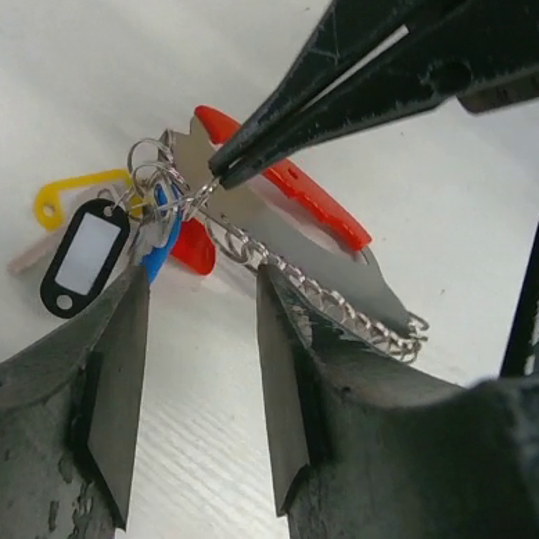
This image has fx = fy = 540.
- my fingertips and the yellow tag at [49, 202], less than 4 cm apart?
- no
